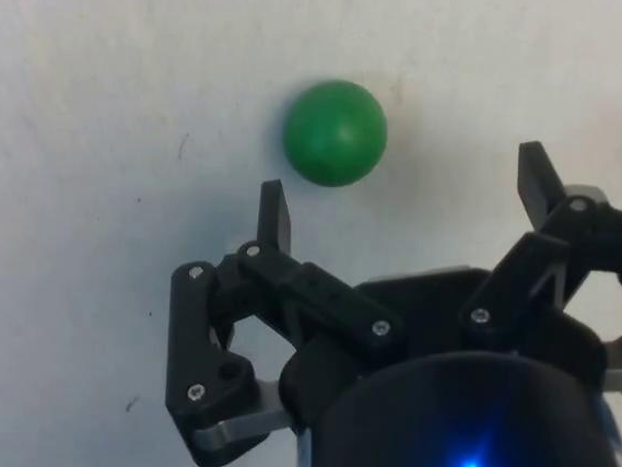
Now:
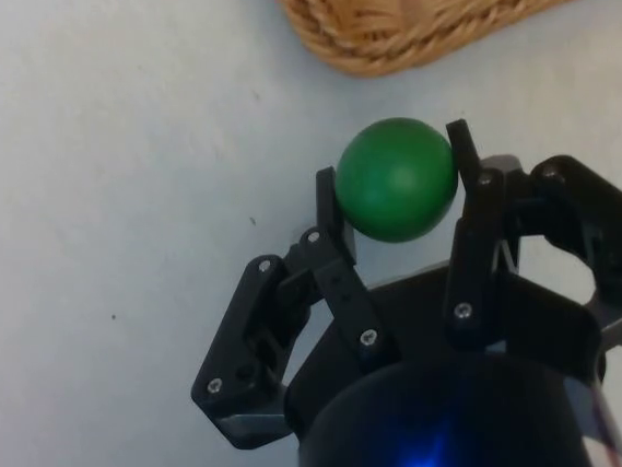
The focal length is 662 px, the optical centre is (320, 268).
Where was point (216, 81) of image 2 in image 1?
out of view
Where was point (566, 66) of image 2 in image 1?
out of view
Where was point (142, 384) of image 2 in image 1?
out of view
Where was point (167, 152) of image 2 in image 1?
out of view
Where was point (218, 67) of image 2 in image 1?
out of view
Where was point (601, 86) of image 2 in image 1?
out of view
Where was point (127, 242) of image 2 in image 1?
out of view
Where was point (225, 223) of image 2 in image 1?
out of view
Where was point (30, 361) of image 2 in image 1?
out of view
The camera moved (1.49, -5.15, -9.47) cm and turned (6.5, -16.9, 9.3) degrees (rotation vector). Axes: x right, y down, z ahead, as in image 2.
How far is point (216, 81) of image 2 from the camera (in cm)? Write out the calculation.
Match in image 1: out of view, so can't triangulate
Estimated depth ≈ 33.0 cm
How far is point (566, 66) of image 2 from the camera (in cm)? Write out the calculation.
Match in image 1: out of view, so can't triangulate
Estimated depth ≈ 31.2 cm
